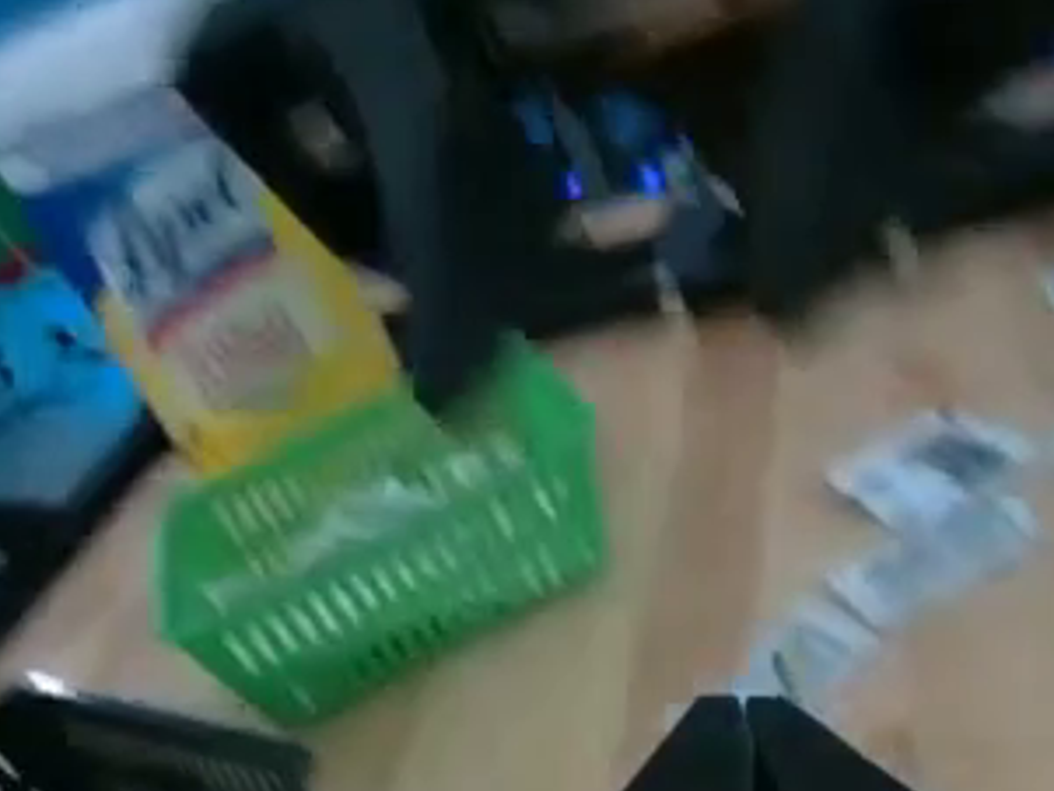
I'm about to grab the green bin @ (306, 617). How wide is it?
Something like 0.14 metres.
